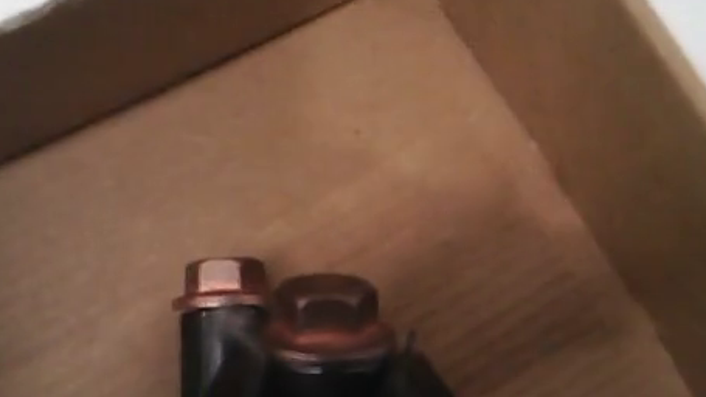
Q1. please estimate depth for the copper bolt at column 218, row 281
A1. 14.3 cm.

Q2. From end to end, how long is the copper bolt at column 218, row 281?
A2. 1.5 cm.

